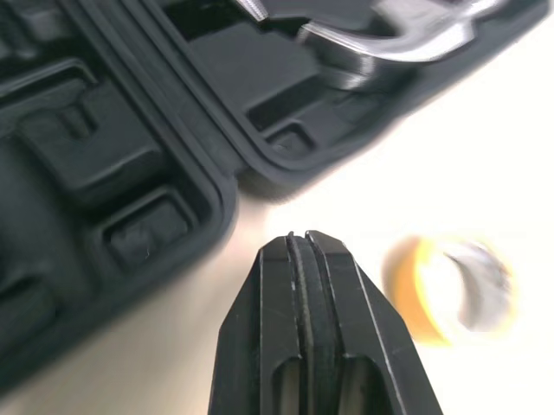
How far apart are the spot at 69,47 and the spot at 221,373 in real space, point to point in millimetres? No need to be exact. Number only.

127

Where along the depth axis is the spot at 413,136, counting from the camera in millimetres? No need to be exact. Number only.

160

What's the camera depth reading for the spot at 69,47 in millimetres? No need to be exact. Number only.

122

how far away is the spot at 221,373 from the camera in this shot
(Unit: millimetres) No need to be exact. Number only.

56

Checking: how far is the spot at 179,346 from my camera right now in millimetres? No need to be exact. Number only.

111

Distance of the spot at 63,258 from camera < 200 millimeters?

yes

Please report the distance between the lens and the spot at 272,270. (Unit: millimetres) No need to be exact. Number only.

72

